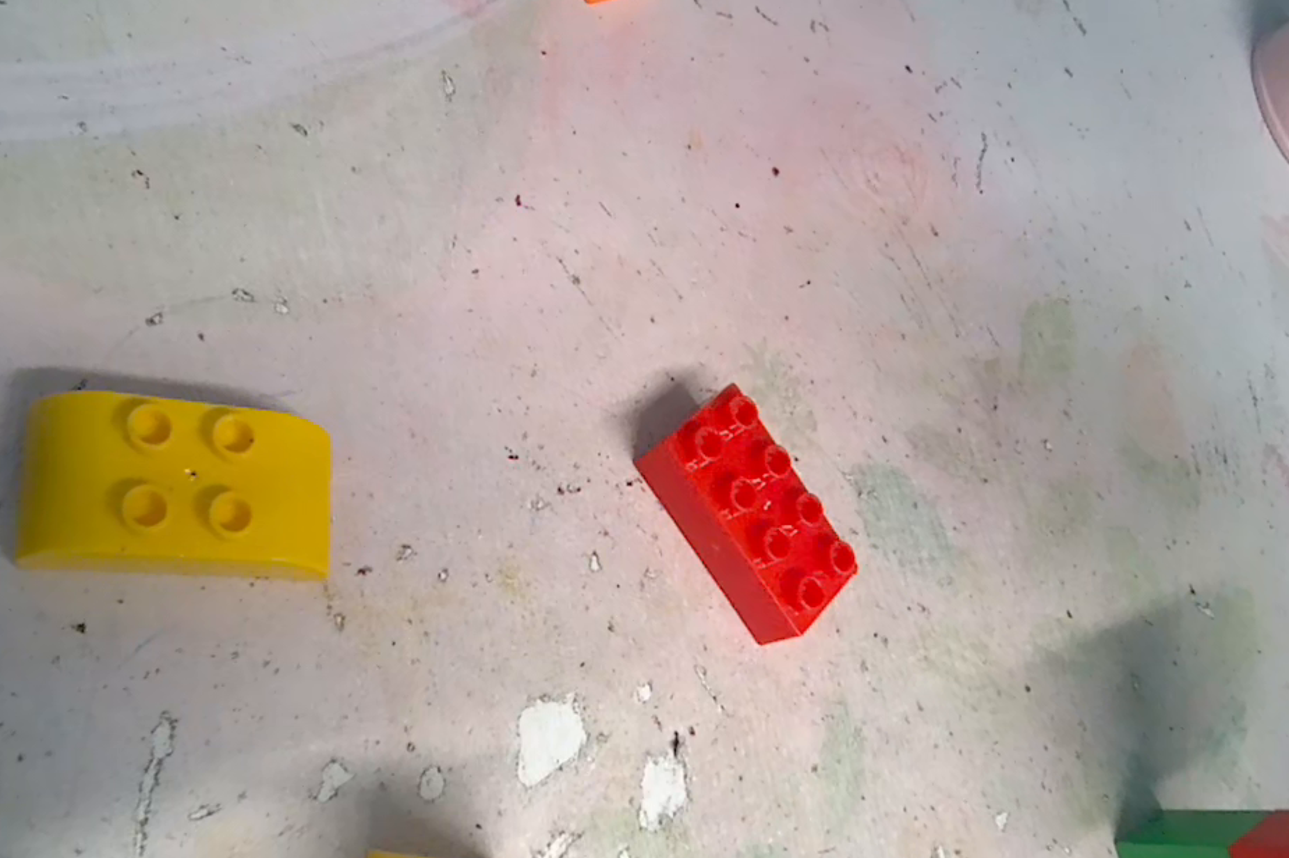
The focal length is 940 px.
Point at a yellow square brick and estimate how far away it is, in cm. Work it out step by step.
Location: (160, 485)
Opposite edges: (172, 571), (178, 402)
Apparent size = √((178 − 172)² + (571 − 402)²) = 169 px
Actual size ≈ 3.3 cm
Distance from the camera = focal length × actual size / apparent size = 940 × 3.3 / 169 = 18.4 cm
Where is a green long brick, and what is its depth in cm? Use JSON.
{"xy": [1183, 850], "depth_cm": 30.5}
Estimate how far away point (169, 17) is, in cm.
23.8
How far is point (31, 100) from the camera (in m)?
0.22
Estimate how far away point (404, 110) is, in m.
0.26
